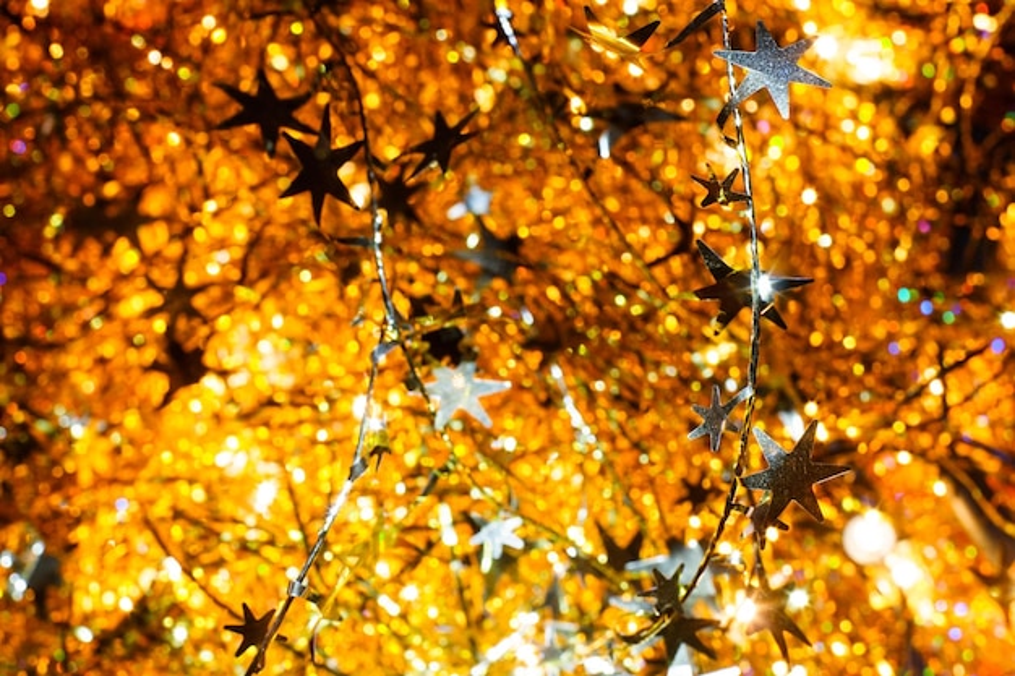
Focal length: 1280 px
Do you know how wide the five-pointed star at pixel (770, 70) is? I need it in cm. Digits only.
2.4

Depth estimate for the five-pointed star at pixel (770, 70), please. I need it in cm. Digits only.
26.2

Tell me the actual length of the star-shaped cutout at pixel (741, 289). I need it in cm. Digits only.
2.5

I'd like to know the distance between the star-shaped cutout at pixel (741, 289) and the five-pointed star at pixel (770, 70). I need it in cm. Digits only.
4.6

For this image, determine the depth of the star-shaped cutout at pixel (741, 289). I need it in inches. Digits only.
10.7

